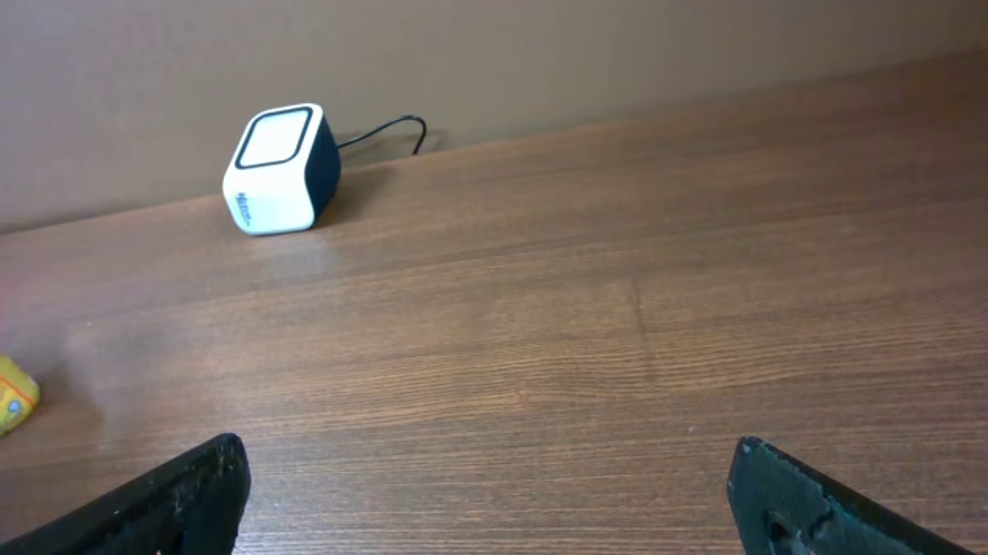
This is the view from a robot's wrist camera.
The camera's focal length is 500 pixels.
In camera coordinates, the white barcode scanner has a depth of 467 mm.
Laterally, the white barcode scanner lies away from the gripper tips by 196 mm to the left.
